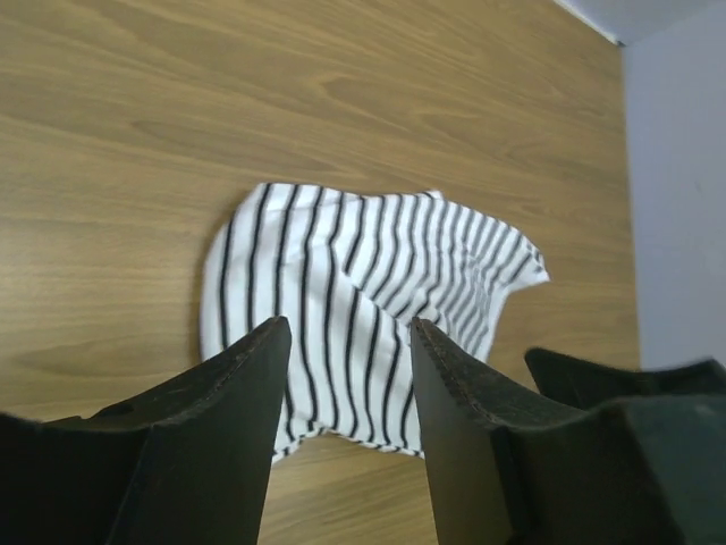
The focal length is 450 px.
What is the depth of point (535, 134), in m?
0.548
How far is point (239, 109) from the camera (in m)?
0.326
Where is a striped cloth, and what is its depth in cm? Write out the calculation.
Pixel: (346, 263)
Opposite edges: (366, 446), (379, 195)
Size in the image = sqrt((379 - 366)^2 + (446 - 195)^2) = 251 px
Real size: about 20.6 cm
Distance = focal length * real size / size in the image = 450 * 20.6 / 251 = 36.9 cm
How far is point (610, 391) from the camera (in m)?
0.286
